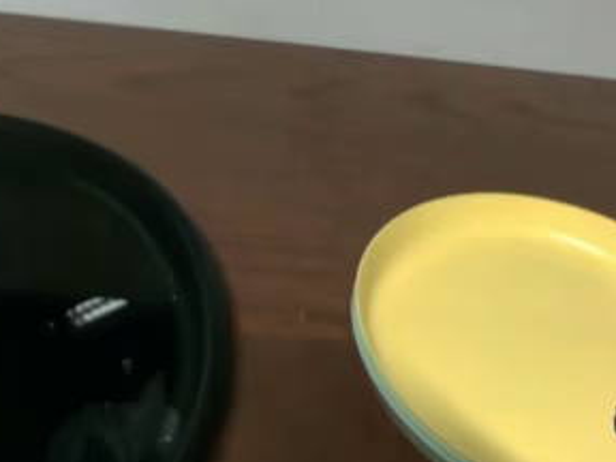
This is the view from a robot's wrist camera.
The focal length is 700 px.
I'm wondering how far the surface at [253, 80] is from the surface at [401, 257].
~0.231 m
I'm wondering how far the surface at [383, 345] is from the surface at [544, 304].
~0.095 m
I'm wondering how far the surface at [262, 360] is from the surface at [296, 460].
~0.051 m
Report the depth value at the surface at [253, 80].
~0.526 m
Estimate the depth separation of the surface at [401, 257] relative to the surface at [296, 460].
~0.077 m
